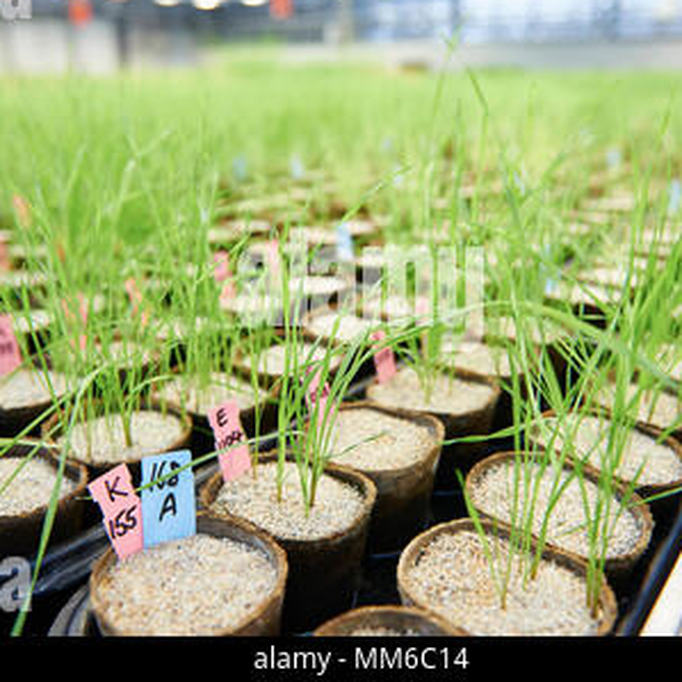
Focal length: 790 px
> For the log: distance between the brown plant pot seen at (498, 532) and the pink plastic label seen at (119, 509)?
The real-world distance between the brown plant pot seen at (498, 532) and the pink plastic label seen at (119, 509) is approximately 0.14 m.
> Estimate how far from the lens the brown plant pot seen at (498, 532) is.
By my estimate, the brown plant pot seen at (498, 532) is 0.30 m from the camera.
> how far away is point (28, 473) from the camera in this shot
The depth at point (28, 473) is 0.35 m.
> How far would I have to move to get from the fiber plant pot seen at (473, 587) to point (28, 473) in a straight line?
A straight line from the fiber plant pot seen at (473, 587) to point (28, 473) would be 0.20 m long.
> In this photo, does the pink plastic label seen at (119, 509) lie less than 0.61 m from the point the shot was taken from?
yes
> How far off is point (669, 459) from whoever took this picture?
The distance from the camera to point (669, 459) is 0.36 m.
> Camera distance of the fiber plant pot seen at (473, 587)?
The distance from the camera to the fiber plant pot seen at (473, 587) is 0.28 m.
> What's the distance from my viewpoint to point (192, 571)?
Looking through the camera, point (192, 571) is about 0.29 m away.
